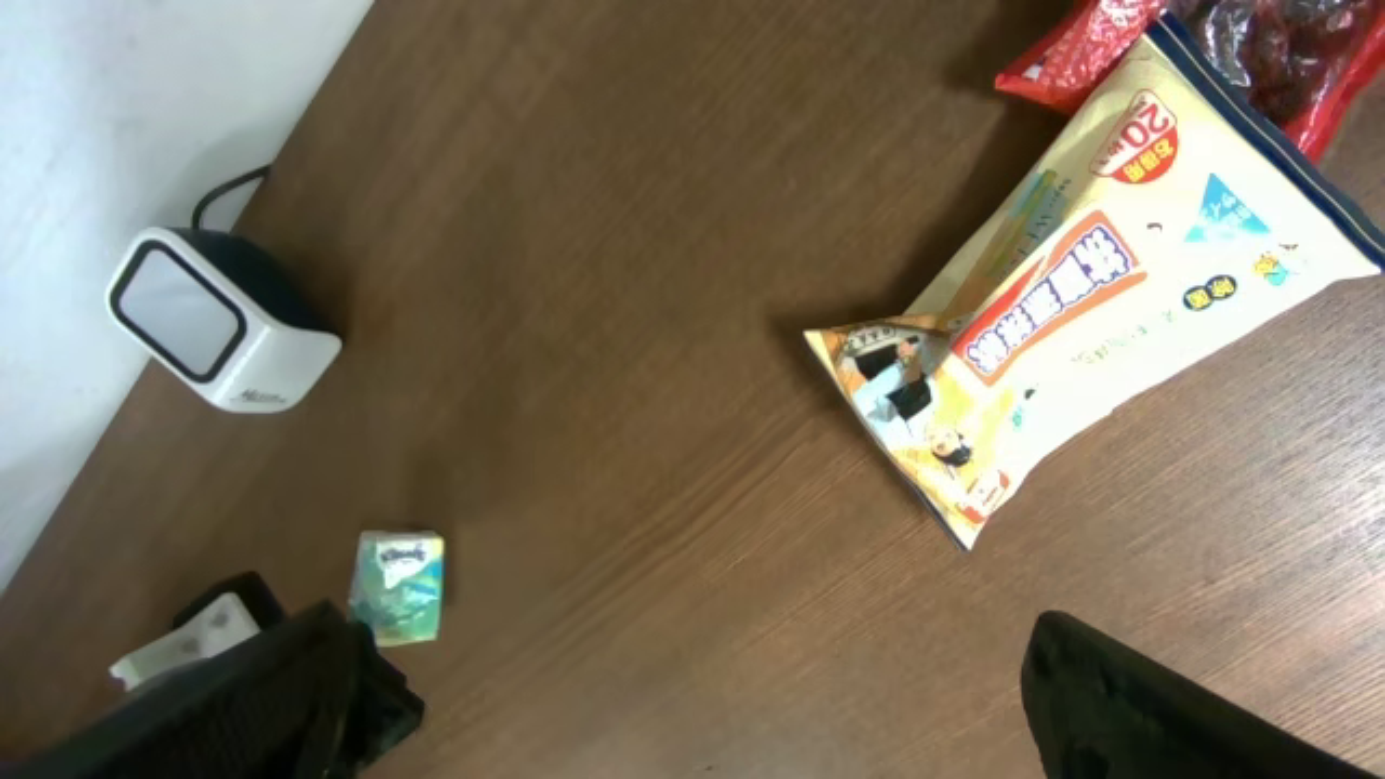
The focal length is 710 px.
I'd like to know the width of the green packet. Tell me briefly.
The green packet has a width of 6.0 centimeters.
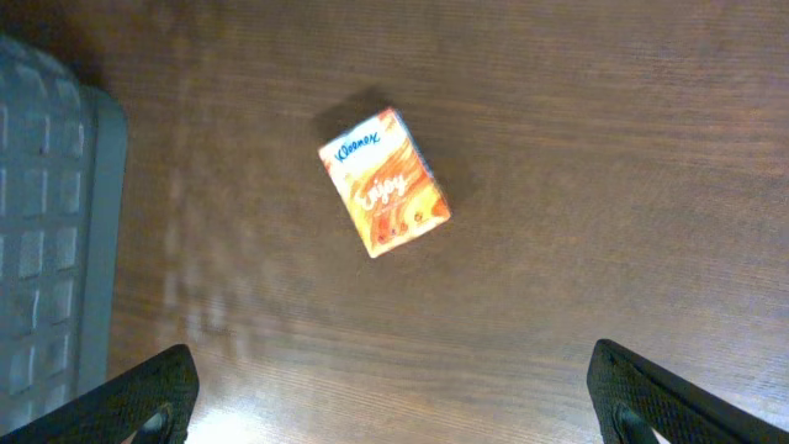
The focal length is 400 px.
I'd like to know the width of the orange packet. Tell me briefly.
The orange packet has a width of 5.3 centimeters.
